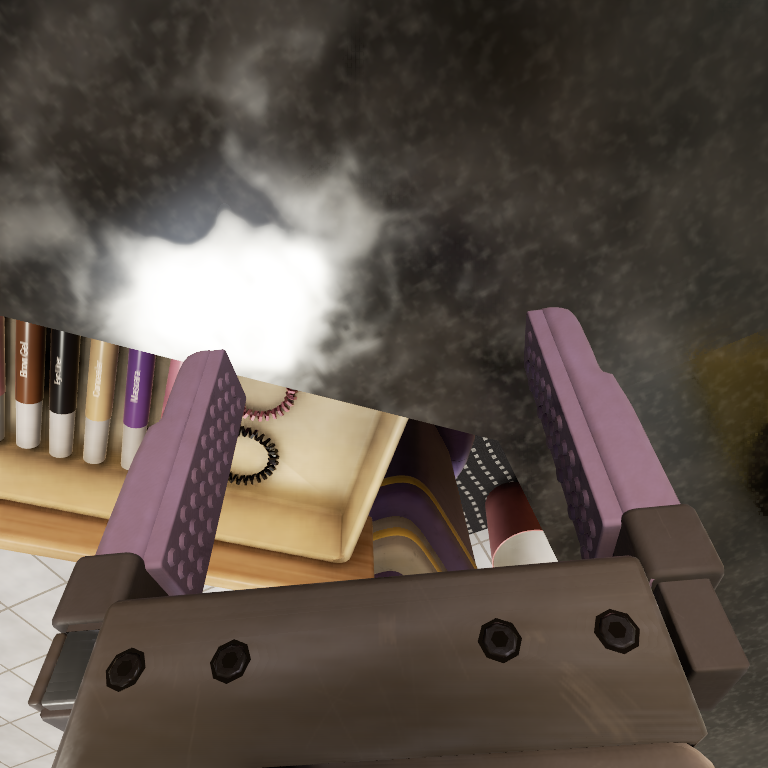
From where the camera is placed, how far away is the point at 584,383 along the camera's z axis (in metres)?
0.102

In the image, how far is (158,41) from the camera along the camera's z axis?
0.204 metres

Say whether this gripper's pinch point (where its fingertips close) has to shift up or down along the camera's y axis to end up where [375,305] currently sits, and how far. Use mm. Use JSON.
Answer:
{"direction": "up", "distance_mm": 31}

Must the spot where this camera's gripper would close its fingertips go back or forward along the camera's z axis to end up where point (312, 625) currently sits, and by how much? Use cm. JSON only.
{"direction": "back", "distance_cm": 6.4}

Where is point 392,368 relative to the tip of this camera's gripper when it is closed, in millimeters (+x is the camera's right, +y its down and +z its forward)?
(6, -1, 149)

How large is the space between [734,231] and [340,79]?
18.9cm

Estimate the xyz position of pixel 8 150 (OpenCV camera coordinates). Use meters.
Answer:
(-0.152, -0.094, 0.221)

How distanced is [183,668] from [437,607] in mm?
31

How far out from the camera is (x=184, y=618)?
2.71 inches

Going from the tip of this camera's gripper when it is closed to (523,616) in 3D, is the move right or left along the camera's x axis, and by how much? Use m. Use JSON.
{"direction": "right", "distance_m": 0.018}

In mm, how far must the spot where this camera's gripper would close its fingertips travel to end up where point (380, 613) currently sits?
73

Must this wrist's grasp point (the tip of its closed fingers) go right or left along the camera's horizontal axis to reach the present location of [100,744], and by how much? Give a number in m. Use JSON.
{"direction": "left", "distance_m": 0.030}

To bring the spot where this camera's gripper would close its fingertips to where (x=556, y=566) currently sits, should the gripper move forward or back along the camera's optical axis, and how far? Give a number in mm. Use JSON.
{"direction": "back", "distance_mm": 63}

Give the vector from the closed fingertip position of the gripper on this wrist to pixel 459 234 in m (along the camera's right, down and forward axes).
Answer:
(0.036, -0.061, 0.116)

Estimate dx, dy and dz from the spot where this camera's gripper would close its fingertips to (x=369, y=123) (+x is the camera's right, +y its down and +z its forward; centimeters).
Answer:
(-0.4, -9.9, 9.1)

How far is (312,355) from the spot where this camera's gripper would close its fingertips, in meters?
0.147

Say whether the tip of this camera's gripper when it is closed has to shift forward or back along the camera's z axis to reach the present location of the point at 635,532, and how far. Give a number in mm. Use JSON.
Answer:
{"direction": "back", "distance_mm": 52}

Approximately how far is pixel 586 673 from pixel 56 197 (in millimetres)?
259

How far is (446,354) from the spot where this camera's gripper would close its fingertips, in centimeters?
15.0

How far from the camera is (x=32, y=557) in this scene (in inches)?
54.52
